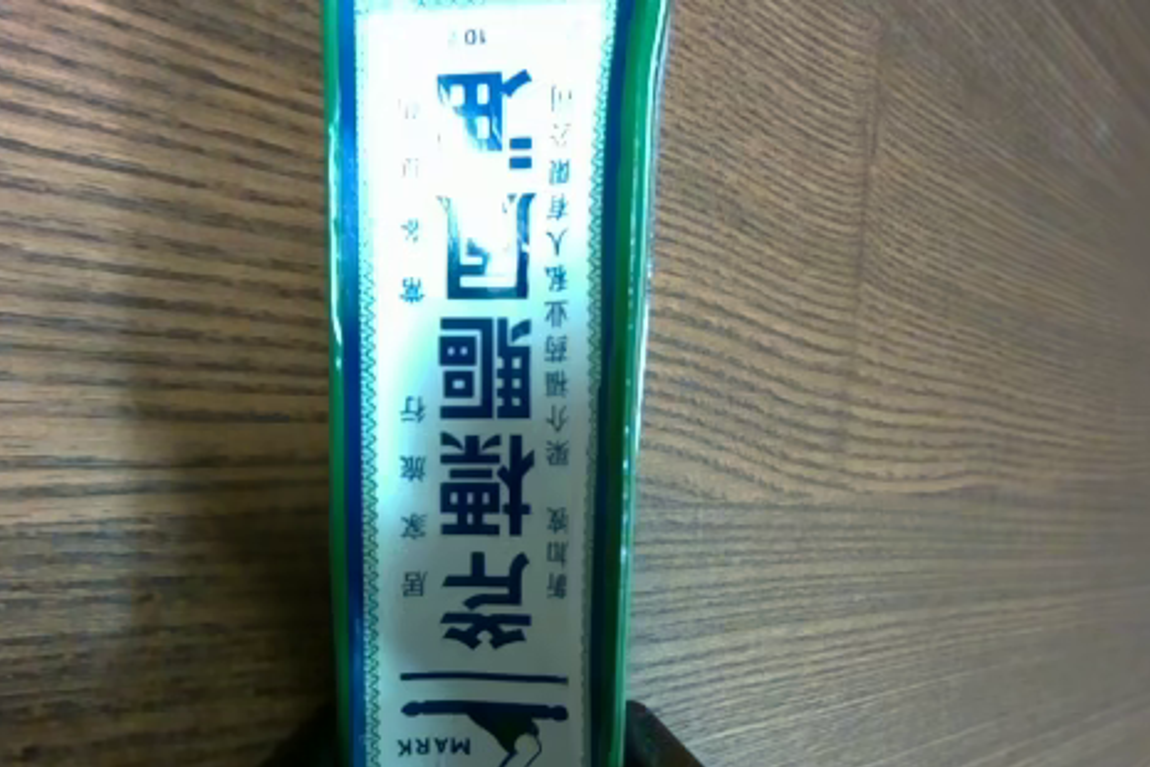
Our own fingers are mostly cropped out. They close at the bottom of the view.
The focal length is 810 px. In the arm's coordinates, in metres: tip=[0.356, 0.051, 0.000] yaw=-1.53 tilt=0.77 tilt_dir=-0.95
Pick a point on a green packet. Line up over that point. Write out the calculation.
Green packet: at (495, 95)
Spot straight below the gripper: (477, 737)
Error right in the picture: about -0.012 m, after correcting for the viewing angle (in raw pixels, the point is right of the landing spot)
Error up in the picture: about 0.067 m
Picture right, in the arm's axes = (cos(yaw), sin(yaw)) = (cos(-1.53), sin(-1.53)) = (0.041, -0.999)
Picture up, in the arm's axes = (-sin(yaw), cos(yaw)) = (0.999, 0.041)
Move = error right * picture right + error up * picture up = -0.012 * (0.041, -0.999) + 0.067 * (0.999, 0.041) = (0.066, 0.015) m
Target = tip + move = (0.356, 0.051) + (0.066, 0.015) = (0.422, 0.066) m
Distance to move = sqrt(0.066^2 + 0.015^2) = 0.068 m
Lined up before the move (within 0.02 m)? 0.068 >= 0.02, so no
